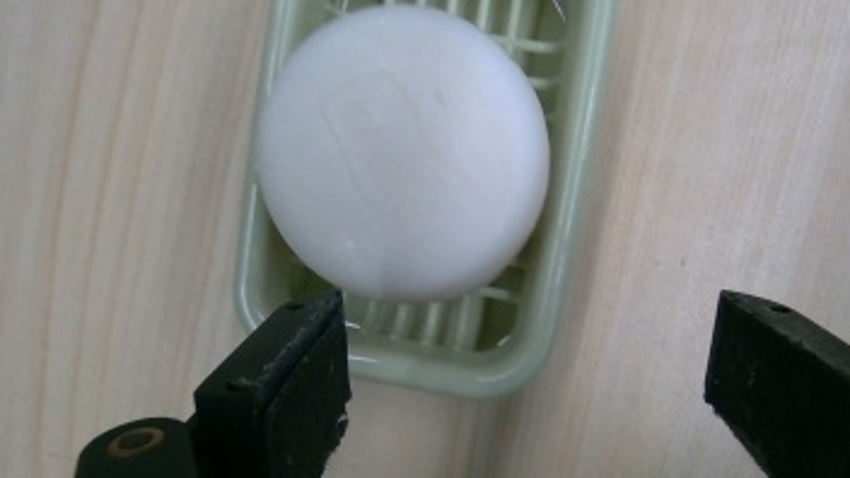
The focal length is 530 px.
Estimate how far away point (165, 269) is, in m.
0.169
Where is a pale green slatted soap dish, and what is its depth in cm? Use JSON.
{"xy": [491, 356], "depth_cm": 13.2}
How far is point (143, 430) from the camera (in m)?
0.067
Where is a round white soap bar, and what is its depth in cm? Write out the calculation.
Position in the image: (402, 150)
Opposite edges: (257, 154), (546, 154)
Size in pixels = 546 - 257 = 289 px
Actual size ≈ 6.4 cm
Depth = focal length * actual size / size in pixels = 530 * 6.4 / 289 = 11.7 cm
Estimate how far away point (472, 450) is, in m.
0.168
